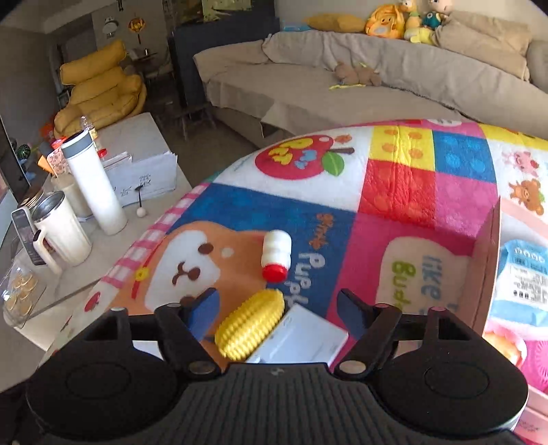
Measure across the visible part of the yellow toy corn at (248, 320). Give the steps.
Physical span ≈ 3.0 cm
Edges: (236, 309), (266, 337)
Span in pixels = sqrt((266 - 236)^2 + (337 - 309)^2) = 41 px
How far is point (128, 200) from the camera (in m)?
0.545
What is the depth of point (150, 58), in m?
2.930
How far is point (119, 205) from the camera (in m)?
0.467
